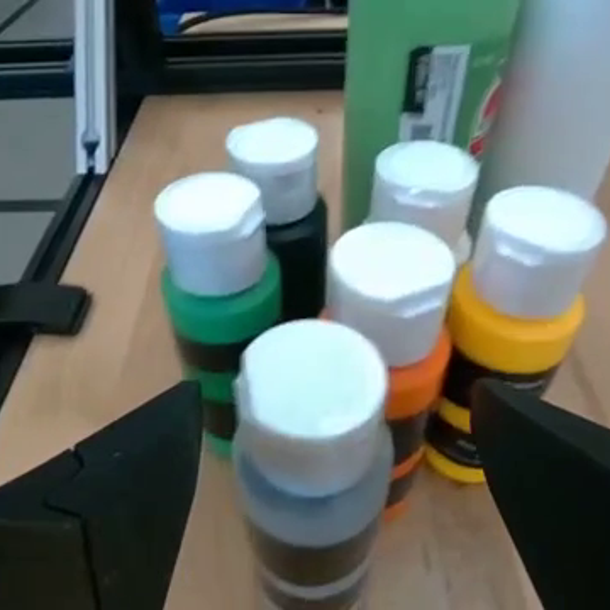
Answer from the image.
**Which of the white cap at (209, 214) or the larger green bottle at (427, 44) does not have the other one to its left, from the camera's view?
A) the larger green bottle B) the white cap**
B)

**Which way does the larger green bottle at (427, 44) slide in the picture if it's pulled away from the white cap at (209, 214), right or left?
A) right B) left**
A)

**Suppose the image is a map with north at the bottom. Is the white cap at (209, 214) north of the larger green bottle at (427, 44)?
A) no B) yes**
B)

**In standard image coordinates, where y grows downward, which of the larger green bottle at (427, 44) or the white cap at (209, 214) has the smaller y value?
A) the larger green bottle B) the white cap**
A)

